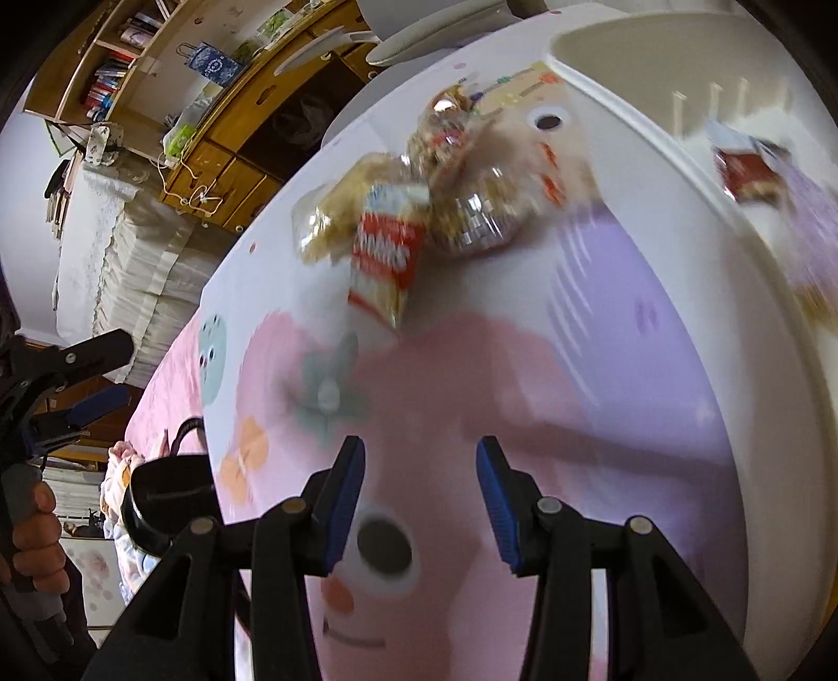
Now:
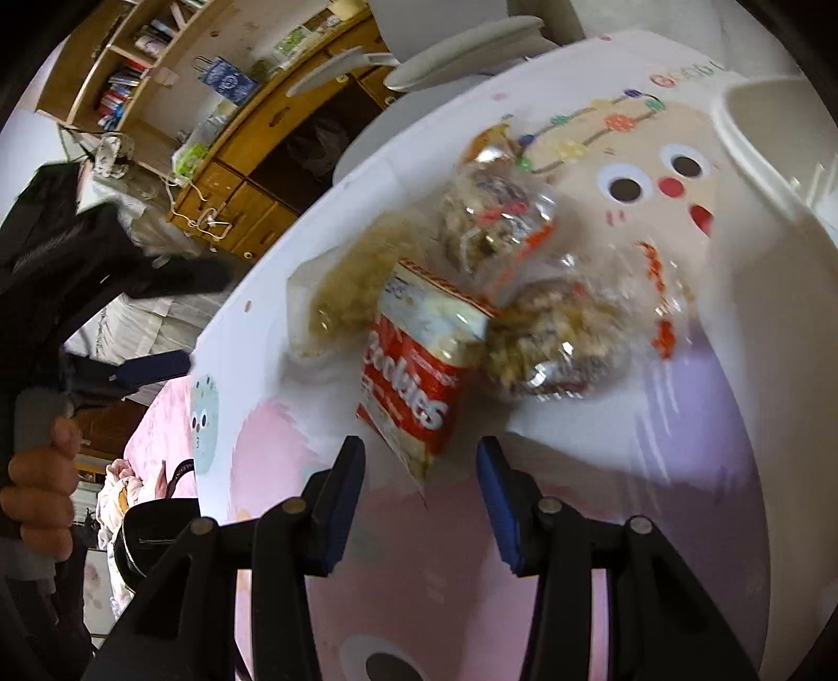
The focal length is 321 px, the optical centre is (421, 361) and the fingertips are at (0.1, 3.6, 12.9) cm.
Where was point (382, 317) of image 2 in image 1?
[366, 213]
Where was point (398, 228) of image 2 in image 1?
[377, 162]
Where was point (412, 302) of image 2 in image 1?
[385, 195]
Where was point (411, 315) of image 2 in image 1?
[385, 201]
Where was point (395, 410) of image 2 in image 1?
[375, 269]
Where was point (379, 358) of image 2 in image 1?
[364, 241]
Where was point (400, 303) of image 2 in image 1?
[378, 199]
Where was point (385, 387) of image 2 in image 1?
[368, 260]
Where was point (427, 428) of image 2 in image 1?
[397, 272]
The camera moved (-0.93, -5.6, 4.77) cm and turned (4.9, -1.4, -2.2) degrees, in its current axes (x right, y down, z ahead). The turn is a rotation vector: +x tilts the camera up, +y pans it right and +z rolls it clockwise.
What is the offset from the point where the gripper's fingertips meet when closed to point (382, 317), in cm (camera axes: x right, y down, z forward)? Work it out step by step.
In image 1: (366, 213)
Lens distortion: too large to triangulate
Estimated depth: about 12.5 cm
Right of the camera = (x - centre x) * depth / focal length = (382 - 421) * 12.5 / 321 = -1.5 cm
Down from the camera = (y - centre y) * depth / focal length = (317 - 361) * 12.5 / 321 = -1.7 cm
Offset = (right, down, depth) - fingertips = (-1.5, -1.7, 12.5) - (0.1, 3.6, 12.9) = (-1.6, -5.3, -0.4) cm
Between the fingers? no
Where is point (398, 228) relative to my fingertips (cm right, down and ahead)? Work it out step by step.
In image 1: (377, 162)
Lens distortion: too large to triangulate
Estimated depth: about 16.0 cm
Right of the camera: about -1.2 cm
Down from the camera: about -7.1 cm
Offset = (right, down, depth) - fingertips = (-1.2, -7.1, 16.0) - (0.1, 3.6, 12.9) = (-1.3, -10.7, 3.1) cm
Between the fingers? no
